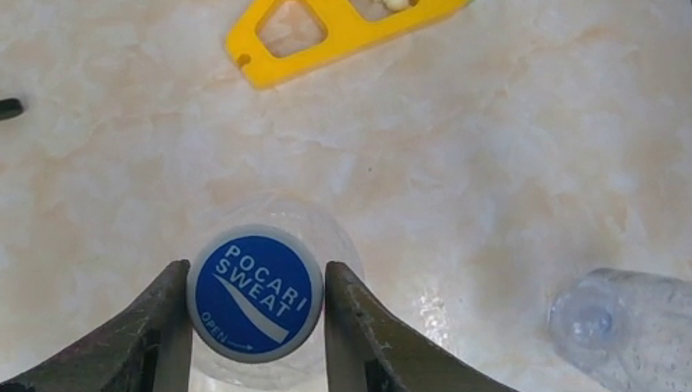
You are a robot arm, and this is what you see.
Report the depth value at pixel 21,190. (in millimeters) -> Pixel 21,190 sits about 329 millimeters away.
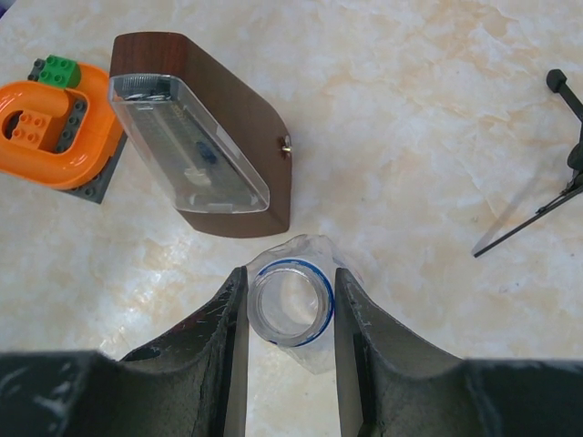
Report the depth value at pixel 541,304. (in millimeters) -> Pixel 541,304 sits about 328 millimeters away.
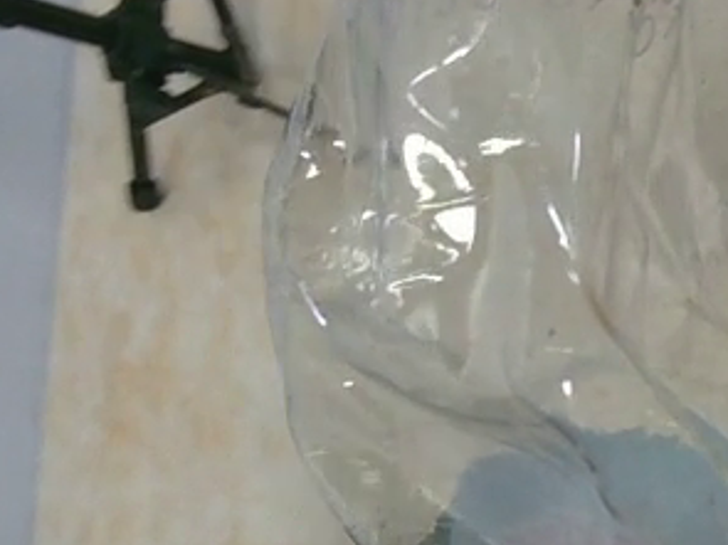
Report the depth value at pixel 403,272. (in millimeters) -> Pixel 403,272 sits about 85 millimeters away.
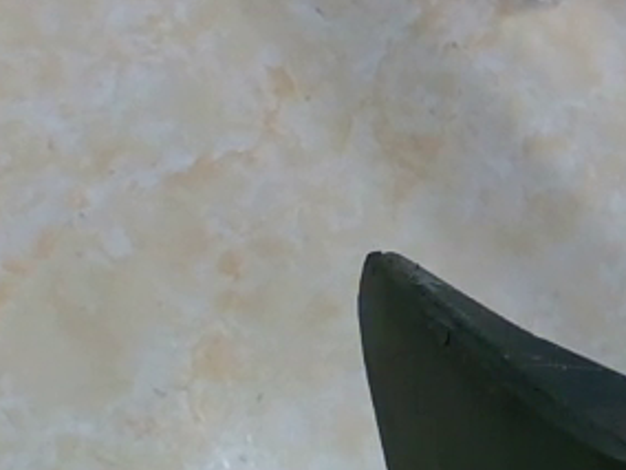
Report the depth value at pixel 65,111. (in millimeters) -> Pixel 65,111 sits about 456 millimeters away.
